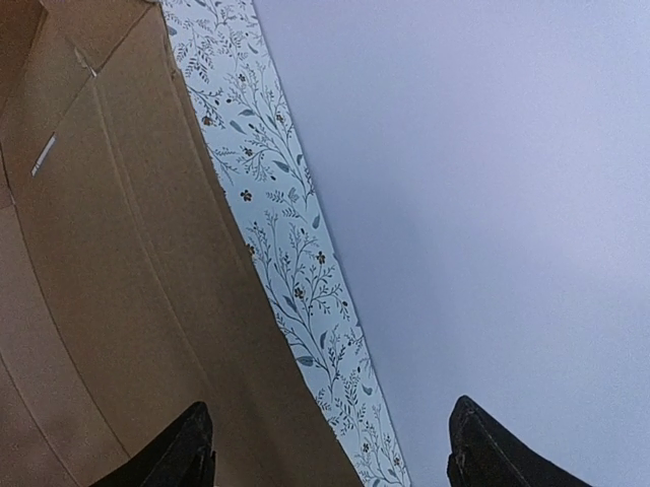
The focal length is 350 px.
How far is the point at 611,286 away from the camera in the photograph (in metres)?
0.30

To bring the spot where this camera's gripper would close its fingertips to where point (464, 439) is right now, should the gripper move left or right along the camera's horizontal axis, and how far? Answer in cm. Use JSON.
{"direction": "right", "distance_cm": 3.9}

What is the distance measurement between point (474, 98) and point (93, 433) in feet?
1.76

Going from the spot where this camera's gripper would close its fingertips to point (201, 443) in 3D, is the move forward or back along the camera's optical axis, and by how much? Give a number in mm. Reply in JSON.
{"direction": "back", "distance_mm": 18}

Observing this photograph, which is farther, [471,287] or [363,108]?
[363,108]

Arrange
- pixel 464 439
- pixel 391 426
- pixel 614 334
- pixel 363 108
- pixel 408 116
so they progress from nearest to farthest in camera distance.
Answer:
1. pixel 464 439
2. pixel 614 334
3. pixel 408 116
4. pixel 363 108
5. pixel 391 426

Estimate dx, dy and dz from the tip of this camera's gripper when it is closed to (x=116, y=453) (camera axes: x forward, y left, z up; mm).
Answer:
(131, 185, -132)

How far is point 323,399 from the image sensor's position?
17.03 inches

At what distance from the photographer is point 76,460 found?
0.642 feet

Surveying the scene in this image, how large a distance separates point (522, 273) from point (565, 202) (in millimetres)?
100

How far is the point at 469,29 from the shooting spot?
36.3cm

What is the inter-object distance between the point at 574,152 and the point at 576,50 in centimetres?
12.5

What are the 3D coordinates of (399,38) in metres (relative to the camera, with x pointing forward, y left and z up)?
(0.426, -0.103, 0.288)

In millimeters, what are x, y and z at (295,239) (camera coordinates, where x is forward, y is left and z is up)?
(487, 44, 2)

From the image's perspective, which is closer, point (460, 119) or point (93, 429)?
point (93, 429)

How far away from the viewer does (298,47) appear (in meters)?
0.54

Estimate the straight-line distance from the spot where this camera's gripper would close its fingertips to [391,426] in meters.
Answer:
0.50

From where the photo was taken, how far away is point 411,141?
44.3 centimetres

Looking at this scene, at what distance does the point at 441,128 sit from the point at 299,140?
24.6 cm

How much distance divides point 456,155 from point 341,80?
218mm

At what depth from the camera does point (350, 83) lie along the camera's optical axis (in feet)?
1.60

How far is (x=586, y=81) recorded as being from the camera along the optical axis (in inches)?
11.33

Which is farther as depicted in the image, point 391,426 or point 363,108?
point 391,426

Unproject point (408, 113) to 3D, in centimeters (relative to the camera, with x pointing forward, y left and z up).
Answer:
(43.9, -11.1, 17.4)

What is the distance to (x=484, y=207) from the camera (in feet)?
1.29

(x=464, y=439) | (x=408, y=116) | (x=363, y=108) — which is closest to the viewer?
(x=464, y=439)

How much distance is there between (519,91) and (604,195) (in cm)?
15.7
